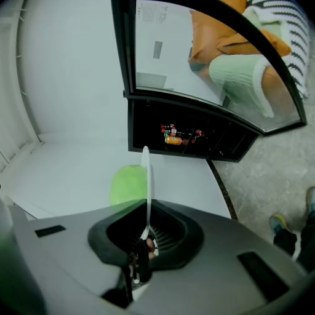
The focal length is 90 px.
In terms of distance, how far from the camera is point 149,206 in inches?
3.77

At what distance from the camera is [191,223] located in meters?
0.057

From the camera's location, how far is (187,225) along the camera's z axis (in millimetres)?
54

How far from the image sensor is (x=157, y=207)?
0.287ft

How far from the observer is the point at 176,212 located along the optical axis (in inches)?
2.88

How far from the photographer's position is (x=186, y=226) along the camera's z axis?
0.176ft
